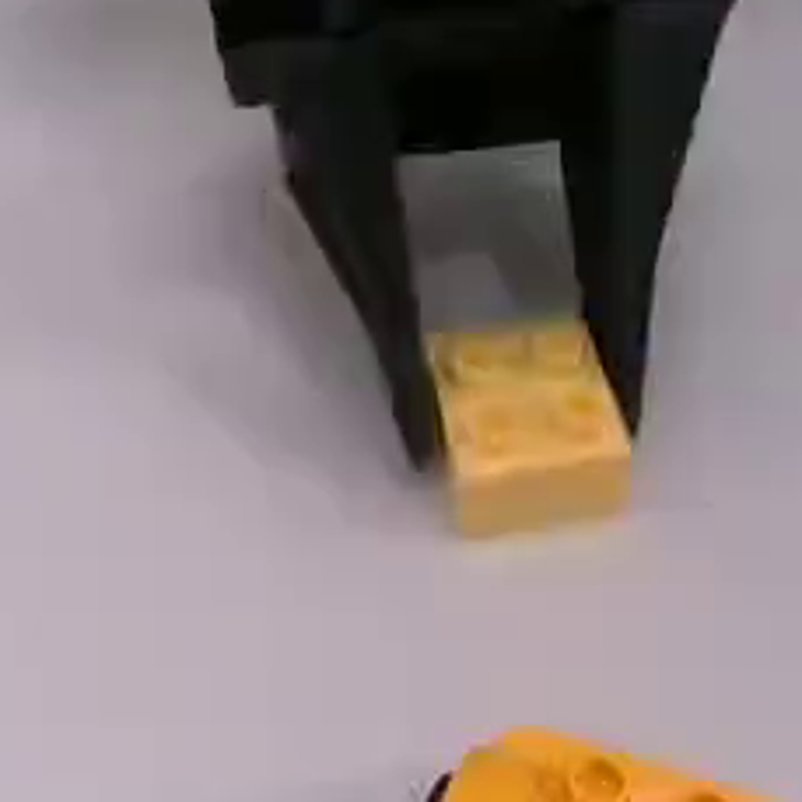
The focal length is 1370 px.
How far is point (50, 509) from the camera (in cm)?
27.1
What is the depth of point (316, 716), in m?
0.238
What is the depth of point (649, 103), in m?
0.242
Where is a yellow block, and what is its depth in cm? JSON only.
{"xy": [527, 408], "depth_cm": 25.7}
